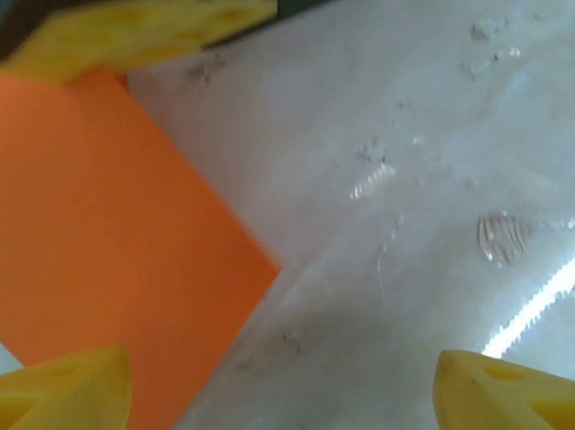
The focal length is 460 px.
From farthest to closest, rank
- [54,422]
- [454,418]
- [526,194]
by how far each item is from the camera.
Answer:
[526,194], [454,418], [54,422]

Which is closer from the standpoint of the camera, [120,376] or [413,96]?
[120,376]

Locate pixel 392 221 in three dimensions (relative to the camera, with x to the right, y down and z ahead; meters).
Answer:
(0.029, 0.002, 0.127)

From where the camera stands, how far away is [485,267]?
124 mm

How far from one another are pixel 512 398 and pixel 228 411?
8.4 cm

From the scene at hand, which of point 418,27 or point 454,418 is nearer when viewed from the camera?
point 454,418

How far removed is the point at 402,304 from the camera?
126 mm

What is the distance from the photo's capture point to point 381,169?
12.8cm

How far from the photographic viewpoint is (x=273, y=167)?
13.2 cm

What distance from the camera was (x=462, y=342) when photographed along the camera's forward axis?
12.4 cm

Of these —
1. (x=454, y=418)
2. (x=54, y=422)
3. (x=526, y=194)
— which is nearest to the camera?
(x=54, y=422)

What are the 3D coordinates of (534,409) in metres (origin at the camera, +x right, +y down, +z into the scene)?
(0.037, 0.029, 0.070)

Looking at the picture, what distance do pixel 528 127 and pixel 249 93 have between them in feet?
0.253

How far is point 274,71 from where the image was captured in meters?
0.133

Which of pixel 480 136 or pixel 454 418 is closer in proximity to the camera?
pixel 454 418

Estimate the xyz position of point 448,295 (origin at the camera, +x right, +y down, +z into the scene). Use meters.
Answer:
(0.043, 0.022, 0.125)

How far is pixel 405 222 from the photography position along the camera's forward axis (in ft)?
0.417

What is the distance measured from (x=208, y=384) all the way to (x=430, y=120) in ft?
0.317

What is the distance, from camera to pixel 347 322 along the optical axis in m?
0.128

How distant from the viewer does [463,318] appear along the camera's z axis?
124 millimetres

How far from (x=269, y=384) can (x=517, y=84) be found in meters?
0.107

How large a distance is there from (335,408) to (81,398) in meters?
0.075
